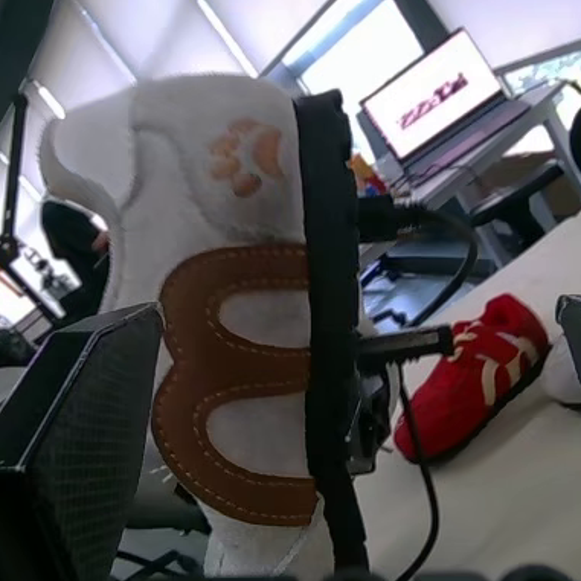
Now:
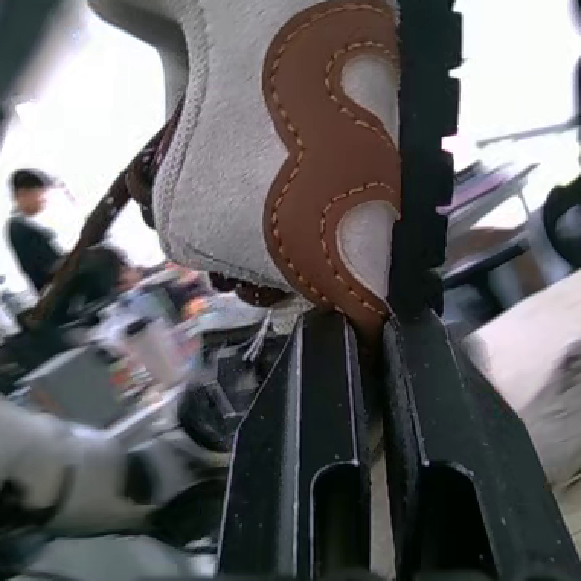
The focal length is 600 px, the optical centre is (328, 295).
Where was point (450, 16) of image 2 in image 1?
moved
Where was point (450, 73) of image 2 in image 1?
moved
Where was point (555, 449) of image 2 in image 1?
out of view
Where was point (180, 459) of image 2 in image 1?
hidden
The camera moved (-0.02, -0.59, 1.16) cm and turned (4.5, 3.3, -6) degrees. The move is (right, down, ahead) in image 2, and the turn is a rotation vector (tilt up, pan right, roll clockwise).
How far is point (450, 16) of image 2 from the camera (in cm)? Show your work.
Match in image 1: it moved, so can't triangulate
Depth ~ 10.3 cm
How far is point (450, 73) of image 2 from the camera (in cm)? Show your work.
Match in image 1: it moved, so can't triangulate
Depth ~ 10.9 cm
